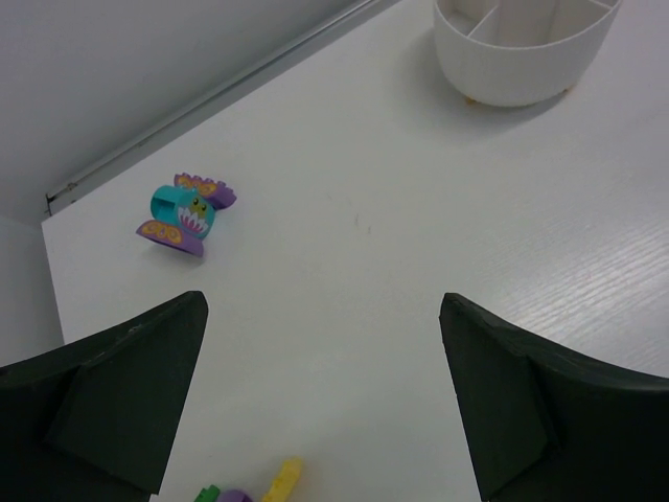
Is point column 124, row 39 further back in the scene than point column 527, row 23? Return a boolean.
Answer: True
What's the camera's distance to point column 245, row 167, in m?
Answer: 0.457 m
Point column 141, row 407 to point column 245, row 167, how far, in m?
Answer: 0.384 m
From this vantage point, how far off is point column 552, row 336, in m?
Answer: 0.329 m
